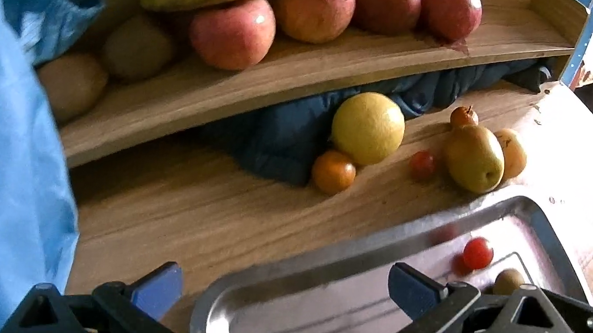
The width of the dimpled lemon is 54 millimetres.
The depth of the dimpled lemon is 227 millimetres.
The picture puts the metal tray at a depth of 200 millimetres.
